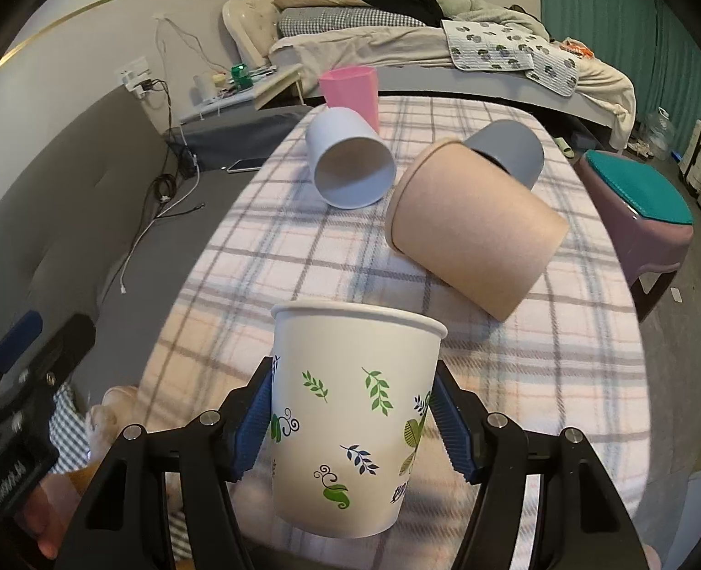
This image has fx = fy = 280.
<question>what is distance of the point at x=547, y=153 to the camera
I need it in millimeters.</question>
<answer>It's roughly 266 millimeters from the lens.</answer>
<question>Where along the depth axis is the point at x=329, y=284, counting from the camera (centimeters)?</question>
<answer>20.1 centimeters from the camera.</answer>
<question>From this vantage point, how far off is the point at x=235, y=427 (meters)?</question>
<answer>About 0.068 meters.</answer>
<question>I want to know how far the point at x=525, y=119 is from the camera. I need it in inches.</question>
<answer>13.0 inches from the camera.</answer>
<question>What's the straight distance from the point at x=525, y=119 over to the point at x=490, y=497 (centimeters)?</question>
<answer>I get 49.1 centimeters.</answer>
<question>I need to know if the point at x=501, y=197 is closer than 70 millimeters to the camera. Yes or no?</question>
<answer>no</answer>
